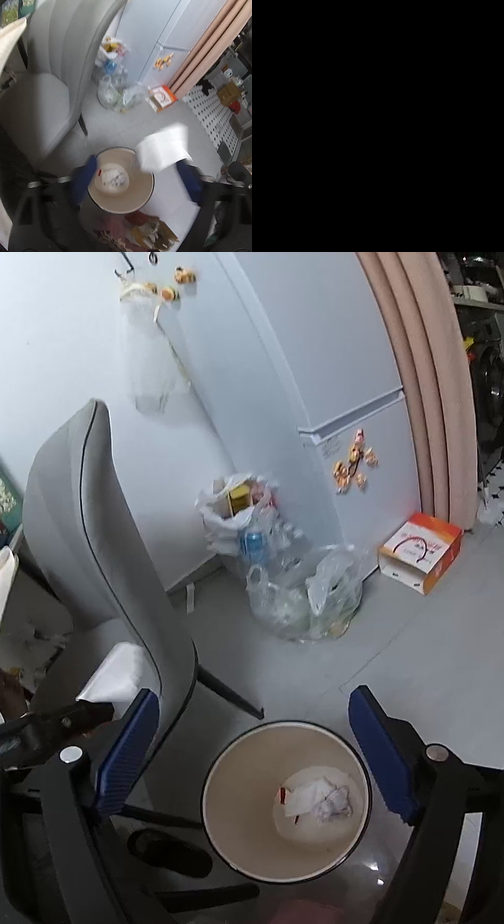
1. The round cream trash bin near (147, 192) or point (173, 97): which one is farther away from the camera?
point (173, 97)
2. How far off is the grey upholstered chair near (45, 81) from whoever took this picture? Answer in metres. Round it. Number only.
0.43
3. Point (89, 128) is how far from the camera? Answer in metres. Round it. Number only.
0.85
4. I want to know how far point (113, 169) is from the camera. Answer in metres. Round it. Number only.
0.59
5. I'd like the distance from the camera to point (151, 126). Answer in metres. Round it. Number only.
1.01
